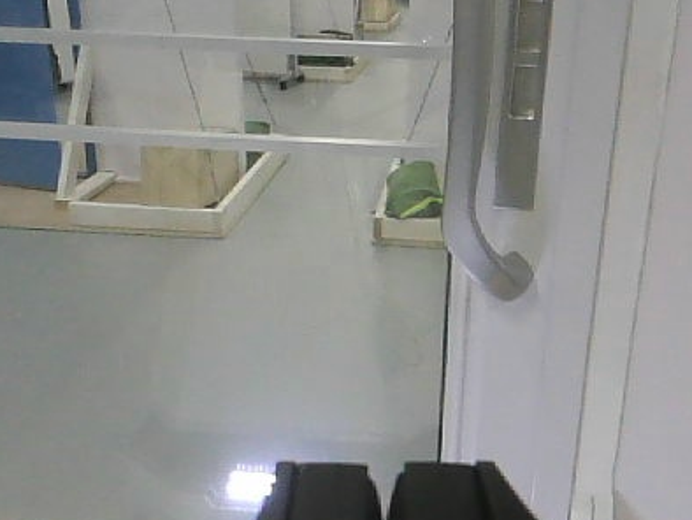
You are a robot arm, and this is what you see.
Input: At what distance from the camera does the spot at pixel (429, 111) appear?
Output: 62.9 cm
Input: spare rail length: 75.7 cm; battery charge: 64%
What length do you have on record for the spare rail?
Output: The spare rail is recorded as 75.7 cm long.
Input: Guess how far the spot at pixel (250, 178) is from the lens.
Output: 64.7 cm
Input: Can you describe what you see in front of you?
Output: I'm facing a white door or frame with a large glass pane, a curved grey handle and two pale horizontal bars across the upper part. Through the glass there is a smooth grey floor with white-framed wooden structures, a blue panel on the left and a bundled green item. The dark tips of my gripper show at the bottom edge.
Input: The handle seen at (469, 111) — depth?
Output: 51.6 cm
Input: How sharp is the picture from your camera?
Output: The picture is somewhat soft and grainy, with little fine detail.
